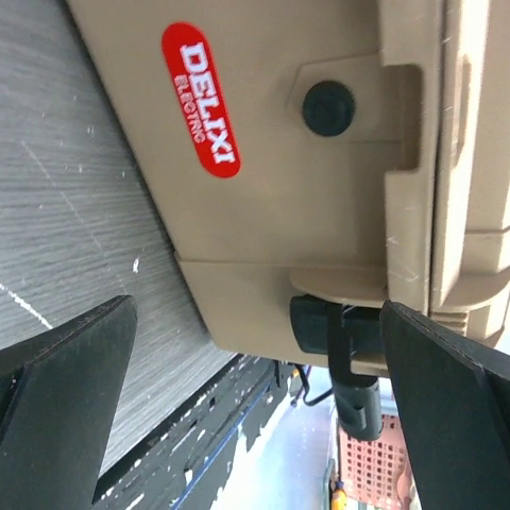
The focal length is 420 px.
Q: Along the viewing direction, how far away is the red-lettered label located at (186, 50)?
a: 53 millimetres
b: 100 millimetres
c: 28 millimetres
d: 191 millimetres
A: d: 191 millimetres
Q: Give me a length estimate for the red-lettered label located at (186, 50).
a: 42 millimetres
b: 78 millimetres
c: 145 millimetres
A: b: 78 millimetres
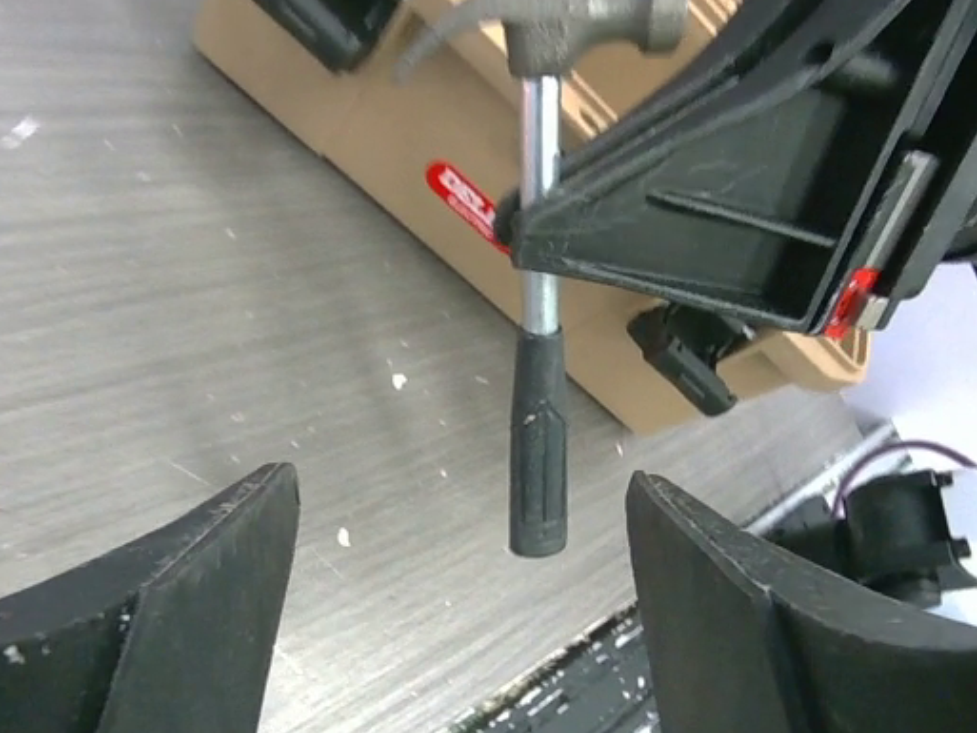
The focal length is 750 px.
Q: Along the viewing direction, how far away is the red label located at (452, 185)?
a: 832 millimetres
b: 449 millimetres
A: b: 449 millimetres
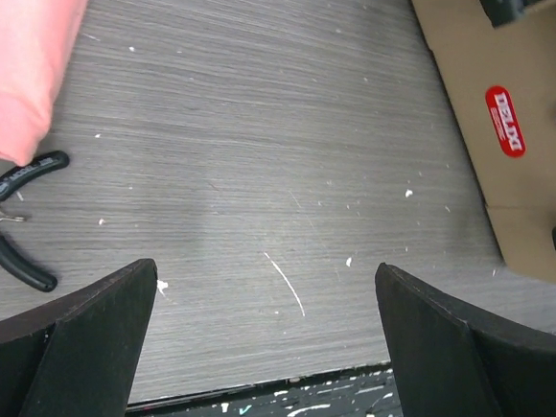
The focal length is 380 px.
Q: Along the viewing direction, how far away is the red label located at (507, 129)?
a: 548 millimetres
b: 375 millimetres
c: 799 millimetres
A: b: 375 millimetres
